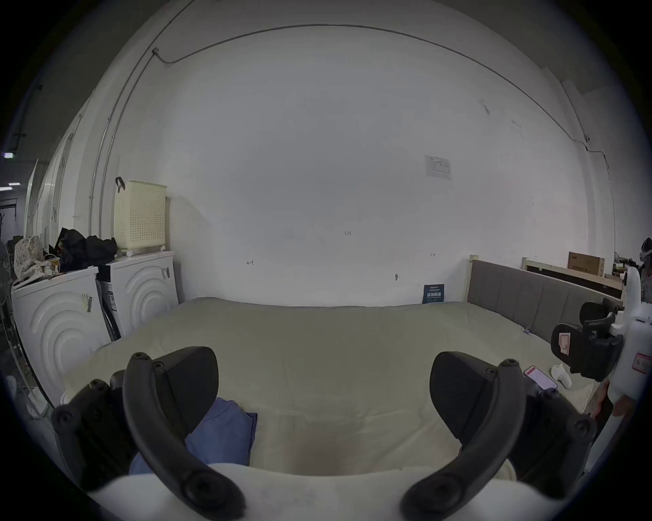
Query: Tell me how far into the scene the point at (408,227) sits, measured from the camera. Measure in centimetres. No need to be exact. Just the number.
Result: 119
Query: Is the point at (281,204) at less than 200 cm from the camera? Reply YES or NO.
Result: YES
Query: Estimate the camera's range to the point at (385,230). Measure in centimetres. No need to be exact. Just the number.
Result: 119
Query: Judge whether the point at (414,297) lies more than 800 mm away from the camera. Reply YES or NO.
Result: YES
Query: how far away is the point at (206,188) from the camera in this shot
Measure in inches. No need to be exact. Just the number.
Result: 45
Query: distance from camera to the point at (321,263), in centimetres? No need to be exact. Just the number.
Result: 122
